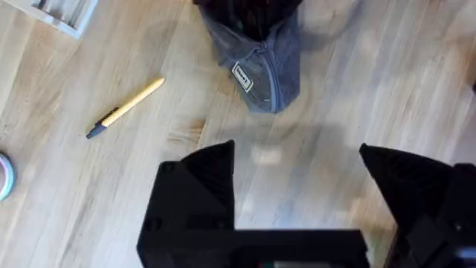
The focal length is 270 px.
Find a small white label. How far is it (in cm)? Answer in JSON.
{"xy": [243, 79], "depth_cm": 34.2}
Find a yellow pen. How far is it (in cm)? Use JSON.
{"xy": [117, 112], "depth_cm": 40.4}
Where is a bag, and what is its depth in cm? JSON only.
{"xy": [262, 62], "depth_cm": 30.1}
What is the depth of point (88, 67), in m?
0.425
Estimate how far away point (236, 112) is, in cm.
38.8
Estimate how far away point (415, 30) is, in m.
0.365
